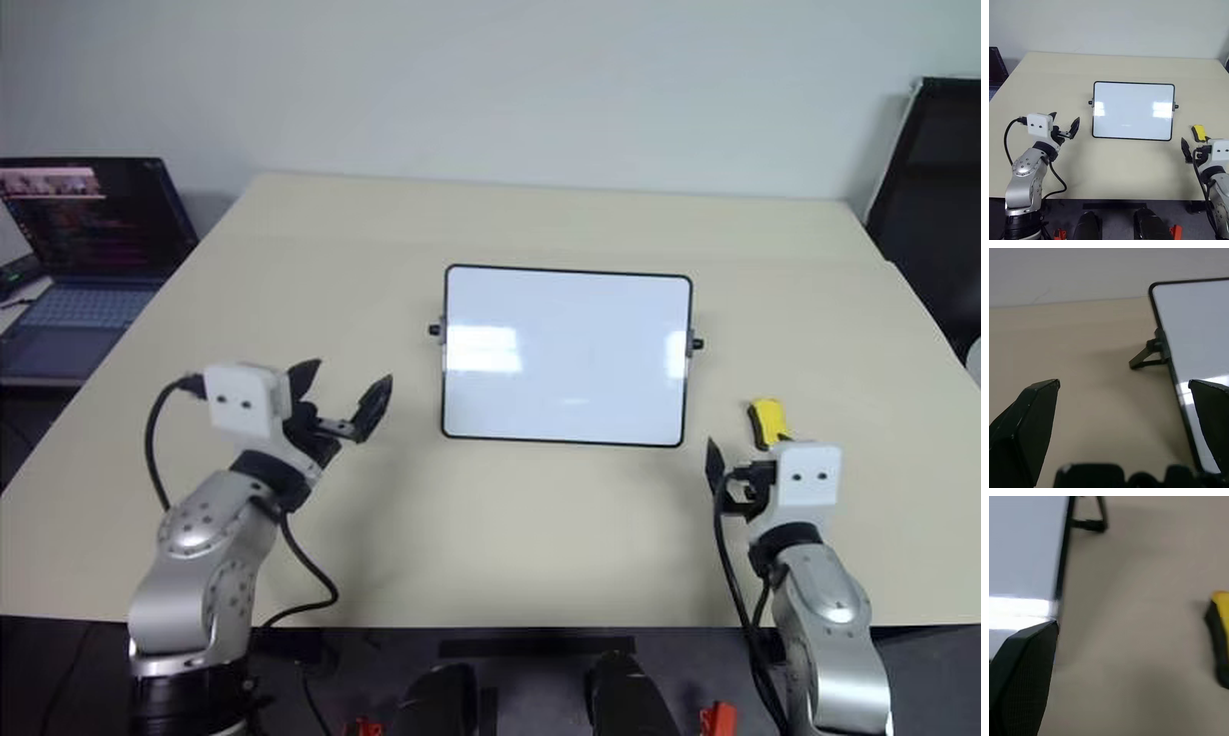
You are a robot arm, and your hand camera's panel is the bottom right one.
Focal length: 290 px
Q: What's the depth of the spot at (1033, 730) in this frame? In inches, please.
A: Measured from the camera, the spot at (1033, 730) is 3.2 inches away.
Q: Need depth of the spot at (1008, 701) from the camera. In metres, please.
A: The spot at (1008, 701) is at a depth of 0.065 metres.
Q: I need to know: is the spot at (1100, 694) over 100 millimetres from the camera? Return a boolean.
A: true
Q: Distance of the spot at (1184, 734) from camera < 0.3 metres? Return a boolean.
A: true
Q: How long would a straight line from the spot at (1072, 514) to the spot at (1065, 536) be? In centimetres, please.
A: Measured in 3D, the distance from the spot at (1072, 514) to the spot at (1065, 536) is 1.7 centimetres.
